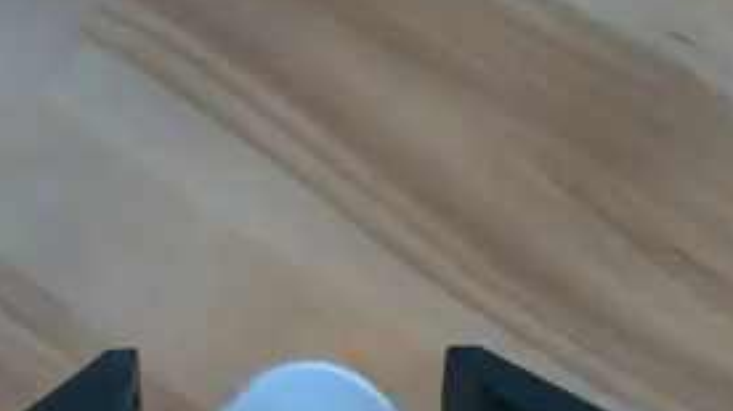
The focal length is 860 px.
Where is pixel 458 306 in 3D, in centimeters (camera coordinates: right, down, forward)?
(1.8, 2.1, 18.0)

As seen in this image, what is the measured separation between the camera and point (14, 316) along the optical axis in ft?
0.58

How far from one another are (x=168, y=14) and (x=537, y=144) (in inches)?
3.26

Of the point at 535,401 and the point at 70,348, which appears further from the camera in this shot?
the point at 70,348

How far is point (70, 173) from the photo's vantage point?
0.18 meters

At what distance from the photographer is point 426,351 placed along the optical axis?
0.587ft

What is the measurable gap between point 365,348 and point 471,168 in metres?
0.04

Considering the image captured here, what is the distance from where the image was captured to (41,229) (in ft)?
0.59

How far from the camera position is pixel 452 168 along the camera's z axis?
183 mm

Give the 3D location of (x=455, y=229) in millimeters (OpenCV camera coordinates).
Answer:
(17, 5, 182)

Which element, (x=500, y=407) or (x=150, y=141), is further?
(x=150, y=141)

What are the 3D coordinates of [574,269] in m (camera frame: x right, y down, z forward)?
(0.041, 0.013, 0.182)

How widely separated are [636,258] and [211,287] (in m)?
0.09

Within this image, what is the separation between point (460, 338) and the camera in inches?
7.07

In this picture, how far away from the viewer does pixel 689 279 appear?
183 millimetres

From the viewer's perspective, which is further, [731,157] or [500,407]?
[731,157]

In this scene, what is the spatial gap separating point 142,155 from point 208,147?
0.01m

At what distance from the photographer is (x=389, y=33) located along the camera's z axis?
0.19 metres

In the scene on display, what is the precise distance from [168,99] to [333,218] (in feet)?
0.14

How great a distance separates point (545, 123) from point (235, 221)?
6.7 centimetres

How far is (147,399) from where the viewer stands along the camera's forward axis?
6.91 inches
